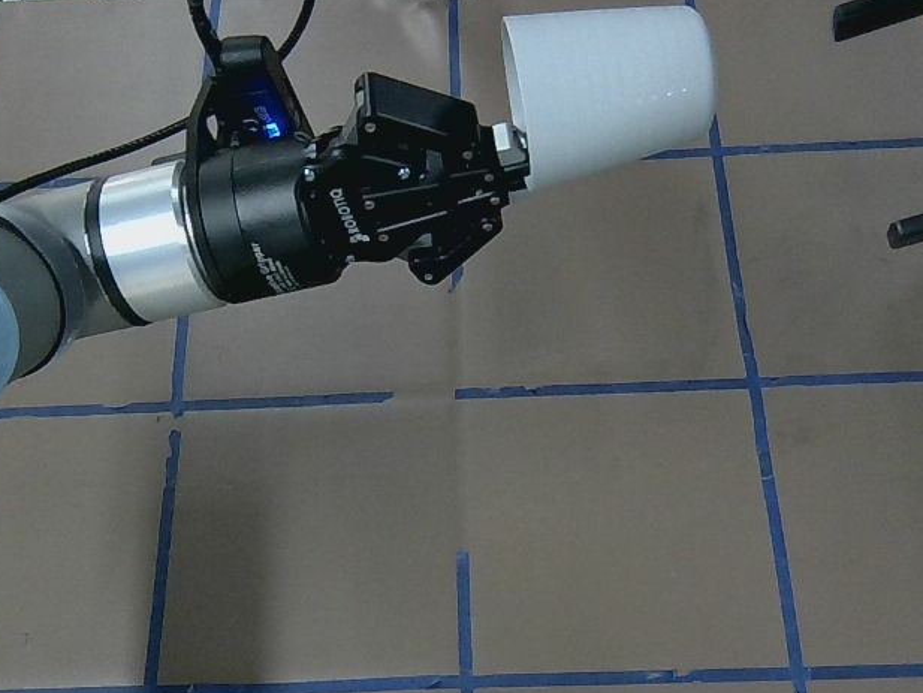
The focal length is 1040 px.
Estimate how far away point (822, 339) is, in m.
0.888
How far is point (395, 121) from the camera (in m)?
0.455
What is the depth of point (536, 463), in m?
0.855
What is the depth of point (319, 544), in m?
0.835
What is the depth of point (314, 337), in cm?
91.2
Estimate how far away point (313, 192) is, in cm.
49.0
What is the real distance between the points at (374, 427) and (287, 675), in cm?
21.2
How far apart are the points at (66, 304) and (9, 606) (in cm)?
43.3
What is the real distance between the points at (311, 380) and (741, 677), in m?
0.420
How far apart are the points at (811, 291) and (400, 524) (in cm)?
41.0
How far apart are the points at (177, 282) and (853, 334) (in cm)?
61.5
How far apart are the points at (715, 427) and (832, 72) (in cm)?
39.3
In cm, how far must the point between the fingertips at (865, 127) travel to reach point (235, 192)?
27.4
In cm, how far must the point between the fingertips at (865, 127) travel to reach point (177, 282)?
31.3
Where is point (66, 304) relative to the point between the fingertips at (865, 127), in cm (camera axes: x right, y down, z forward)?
-34.6, 6.6, 6.0
